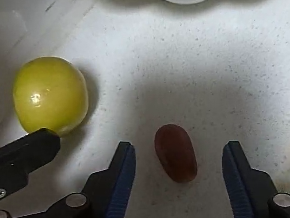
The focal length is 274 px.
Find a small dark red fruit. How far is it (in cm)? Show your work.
Pixel: (175, 153)
Edges: (167, 123), (183, 183)
Span in the image = √((183 - 167)² + (183 - 123)²) = 62 px
Physical span ≈ 3.2 cm
Distance from the camera = focal length × physical span / span in the image = 274 × 3.2 / 62 = 14.1 cm
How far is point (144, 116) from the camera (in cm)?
16.1
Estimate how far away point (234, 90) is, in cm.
16.4
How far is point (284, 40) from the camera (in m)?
0.181
